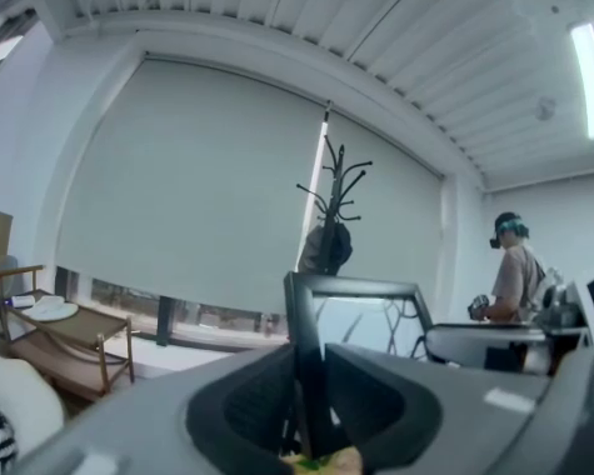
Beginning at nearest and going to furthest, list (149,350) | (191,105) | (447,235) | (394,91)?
(149,350), (191,105), (394,91), (447,235)

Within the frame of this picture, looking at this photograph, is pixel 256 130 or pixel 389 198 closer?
pixel 256 130

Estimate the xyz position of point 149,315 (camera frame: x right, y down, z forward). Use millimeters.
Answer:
(-985, 506, 1011)

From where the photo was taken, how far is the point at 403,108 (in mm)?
1389

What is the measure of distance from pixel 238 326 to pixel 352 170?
1471 mm

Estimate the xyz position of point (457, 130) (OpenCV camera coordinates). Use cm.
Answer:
(173.7, -120.5, 154.1)

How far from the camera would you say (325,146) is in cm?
140.2

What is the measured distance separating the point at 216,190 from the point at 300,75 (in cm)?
114.2

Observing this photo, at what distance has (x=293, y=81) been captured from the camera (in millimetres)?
1320

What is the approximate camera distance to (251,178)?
3.915 feet

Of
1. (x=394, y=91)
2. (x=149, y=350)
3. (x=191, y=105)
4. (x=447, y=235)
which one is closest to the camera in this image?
(x=149, y=350)

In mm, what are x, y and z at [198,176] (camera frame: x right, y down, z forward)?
(-611, -381, 1077)

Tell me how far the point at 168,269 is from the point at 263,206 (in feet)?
2.290

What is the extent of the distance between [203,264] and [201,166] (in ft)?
1.990

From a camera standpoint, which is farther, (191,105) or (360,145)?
(360,145)

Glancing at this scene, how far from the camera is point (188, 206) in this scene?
1.045m

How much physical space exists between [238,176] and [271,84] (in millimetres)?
868

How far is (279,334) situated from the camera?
1299mm

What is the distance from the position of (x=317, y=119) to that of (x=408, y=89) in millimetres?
946

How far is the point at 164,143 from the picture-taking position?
1010 millimetres

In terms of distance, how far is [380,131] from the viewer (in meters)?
1.626

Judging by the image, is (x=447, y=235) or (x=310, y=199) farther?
(x=447, y=235)

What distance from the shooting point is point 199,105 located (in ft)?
3.599
